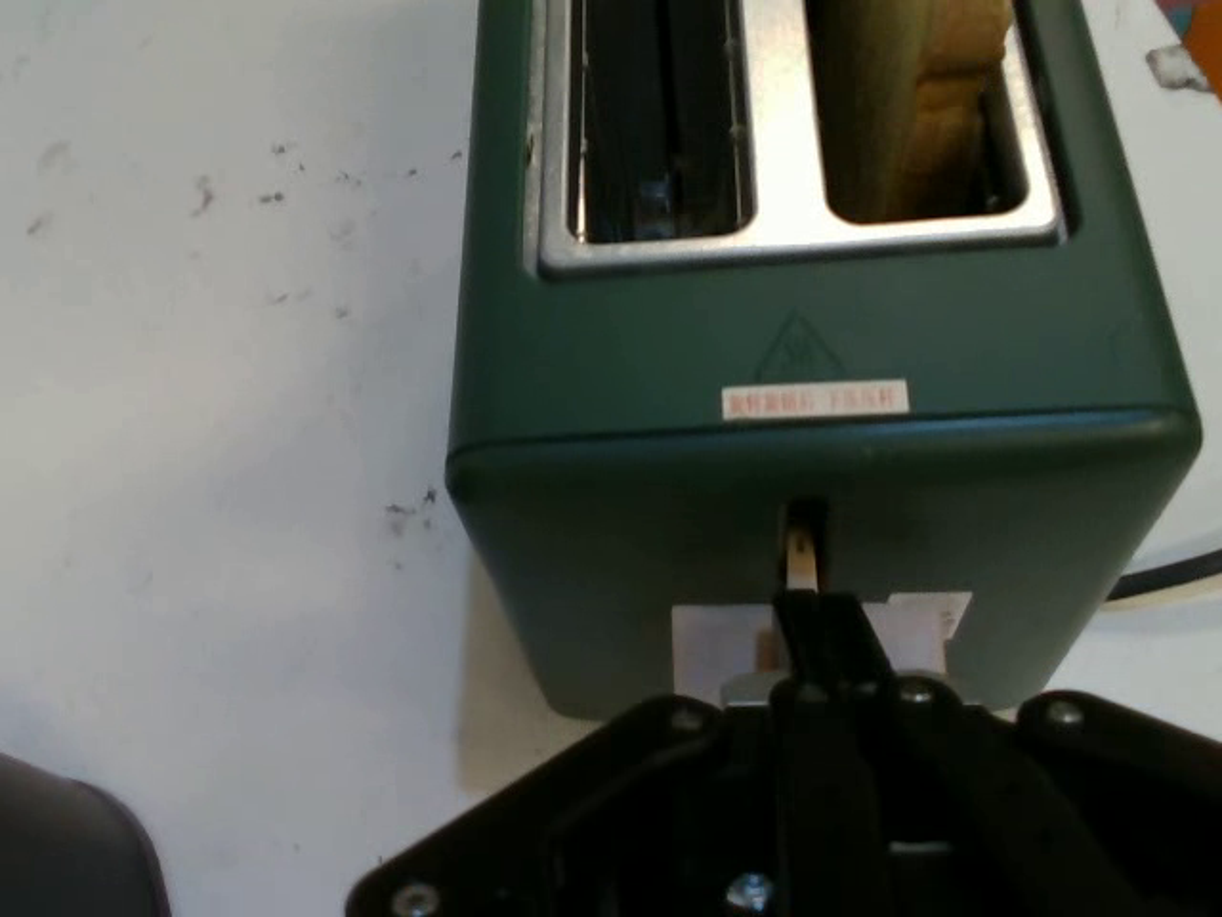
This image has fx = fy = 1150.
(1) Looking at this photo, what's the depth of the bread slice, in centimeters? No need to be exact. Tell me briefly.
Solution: Its depth is about 23 cm.
